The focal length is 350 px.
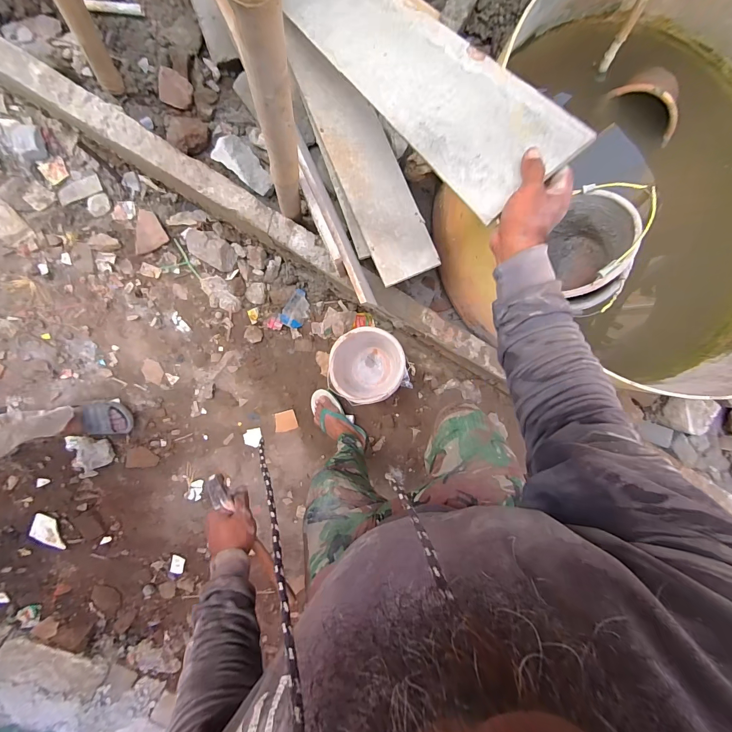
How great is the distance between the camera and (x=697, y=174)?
1.33 metres

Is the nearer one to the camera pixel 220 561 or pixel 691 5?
pixel 220 561

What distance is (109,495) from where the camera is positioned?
1284 millimetres

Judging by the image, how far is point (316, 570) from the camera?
614 mm

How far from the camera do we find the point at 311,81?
1021mm

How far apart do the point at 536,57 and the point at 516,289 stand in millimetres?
1090

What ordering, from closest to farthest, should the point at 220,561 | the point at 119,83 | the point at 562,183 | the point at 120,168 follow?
the point at 562,183 → the point at 220,561 → the point at 119,83 → the point at 120,168

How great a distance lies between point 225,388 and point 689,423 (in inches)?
71.18

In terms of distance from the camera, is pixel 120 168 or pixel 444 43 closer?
pixel 444 43

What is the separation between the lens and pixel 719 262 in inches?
50.83

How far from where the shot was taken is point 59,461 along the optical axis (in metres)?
1.27

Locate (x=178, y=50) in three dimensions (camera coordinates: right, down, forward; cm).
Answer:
(-57.4, -96.4, 106.8)

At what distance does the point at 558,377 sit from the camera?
1.352ft

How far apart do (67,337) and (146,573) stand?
92.5 cm

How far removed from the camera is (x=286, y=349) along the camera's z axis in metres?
1.34

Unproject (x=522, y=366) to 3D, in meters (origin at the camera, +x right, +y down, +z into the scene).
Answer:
(0.198, 0.000, 0.443)

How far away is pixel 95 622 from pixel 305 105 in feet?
6.35

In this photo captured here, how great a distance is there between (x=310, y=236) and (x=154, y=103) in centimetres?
68.6

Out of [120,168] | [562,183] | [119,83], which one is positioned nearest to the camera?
[562,183]

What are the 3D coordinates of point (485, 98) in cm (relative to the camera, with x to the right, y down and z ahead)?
(18.1, -40.4, 52.8)

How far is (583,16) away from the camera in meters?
0.98

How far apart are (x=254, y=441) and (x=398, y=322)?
707 millimetres

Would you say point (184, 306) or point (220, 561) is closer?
point (220, 561)
